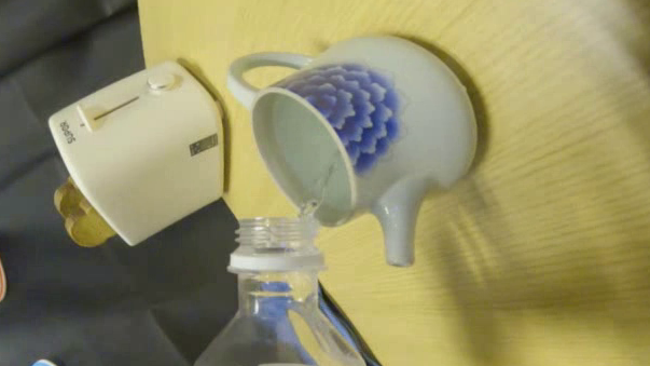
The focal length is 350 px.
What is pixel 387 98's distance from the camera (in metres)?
0.117

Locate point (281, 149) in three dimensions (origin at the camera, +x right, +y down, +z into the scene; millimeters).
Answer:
(-18, -17, 150)

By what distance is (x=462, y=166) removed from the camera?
13.7 cm

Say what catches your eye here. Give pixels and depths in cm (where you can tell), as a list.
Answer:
- table (602, 225)
- lidless teapot (359, 133): 10.9 cm

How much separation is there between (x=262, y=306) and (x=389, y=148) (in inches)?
2.84

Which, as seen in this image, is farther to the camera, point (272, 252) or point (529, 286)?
point (529, 286)

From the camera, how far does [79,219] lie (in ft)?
1.035

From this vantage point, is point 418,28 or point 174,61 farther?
point 174,61

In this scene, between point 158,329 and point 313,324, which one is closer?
point 313,324

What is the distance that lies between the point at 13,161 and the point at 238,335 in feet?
1.641

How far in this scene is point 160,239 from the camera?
1.518 feet

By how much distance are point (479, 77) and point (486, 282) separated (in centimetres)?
12.7

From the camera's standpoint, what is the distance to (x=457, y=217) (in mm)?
180

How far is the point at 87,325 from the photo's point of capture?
0.361 metres

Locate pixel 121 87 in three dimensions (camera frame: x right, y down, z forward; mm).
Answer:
(-183, -115, 277)

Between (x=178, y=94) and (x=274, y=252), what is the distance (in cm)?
25.8

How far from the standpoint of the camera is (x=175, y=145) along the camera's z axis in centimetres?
30.1

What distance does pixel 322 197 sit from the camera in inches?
5.76
